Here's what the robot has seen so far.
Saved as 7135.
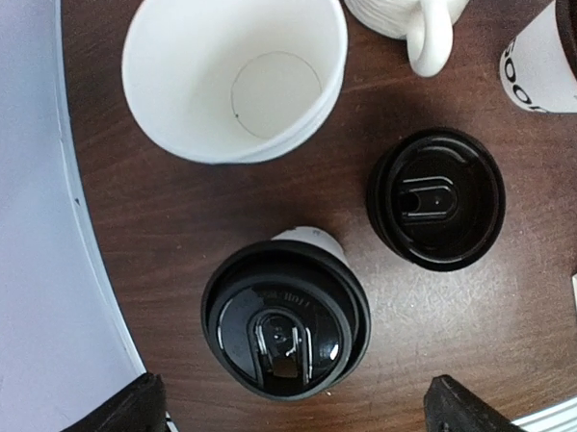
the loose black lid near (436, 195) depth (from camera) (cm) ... 20
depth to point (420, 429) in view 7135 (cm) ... 28
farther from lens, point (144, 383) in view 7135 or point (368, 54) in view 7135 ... point (368, 54) in view 7135
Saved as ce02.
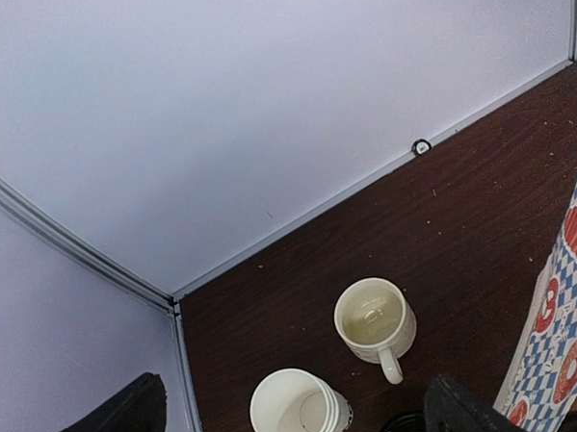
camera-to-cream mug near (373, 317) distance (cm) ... 44
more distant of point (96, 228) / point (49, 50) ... point (96, 228)
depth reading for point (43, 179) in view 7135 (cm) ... 29
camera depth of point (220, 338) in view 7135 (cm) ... 15
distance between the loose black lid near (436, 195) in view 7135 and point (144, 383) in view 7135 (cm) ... 19
